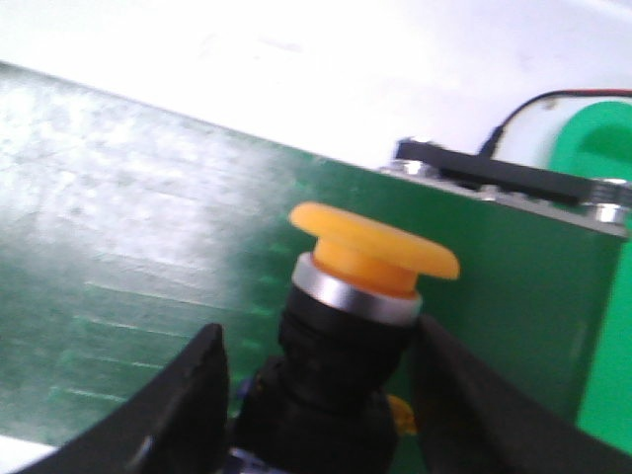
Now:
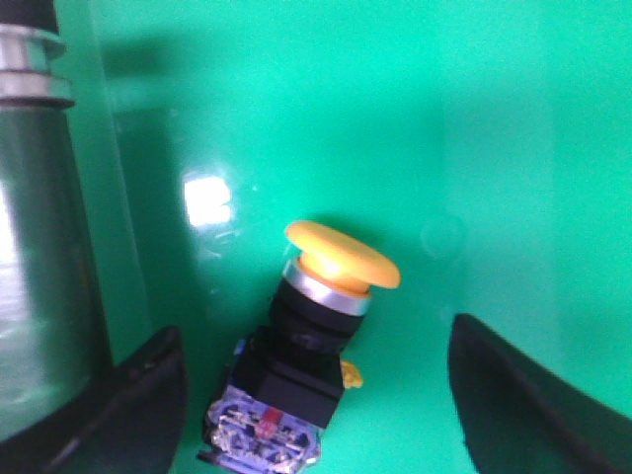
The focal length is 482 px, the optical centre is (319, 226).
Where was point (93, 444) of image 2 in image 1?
on the gripper
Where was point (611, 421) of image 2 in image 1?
on the gripper
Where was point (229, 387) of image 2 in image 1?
moved
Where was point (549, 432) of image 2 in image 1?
on the gripper
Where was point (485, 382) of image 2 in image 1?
on the gripper
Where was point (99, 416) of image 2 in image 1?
on the gripper
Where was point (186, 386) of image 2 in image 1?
on the gripper
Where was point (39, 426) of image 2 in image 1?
on the gripper
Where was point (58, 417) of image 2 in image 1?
on the gripper
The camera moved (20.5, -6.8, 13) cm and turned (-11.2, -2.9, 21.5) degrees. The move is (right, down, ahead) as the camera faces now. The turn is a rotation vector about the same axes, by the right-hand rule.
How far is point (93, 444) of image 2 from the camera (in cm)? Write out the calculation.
In image 1: it moves with the camera, so can't triangulate
Depth: about 7.2 cm
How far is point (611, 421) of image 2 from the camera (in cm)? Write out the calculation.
In image 1: it moves with the camera, so can't triangulate
Depth: about 7.2 cm
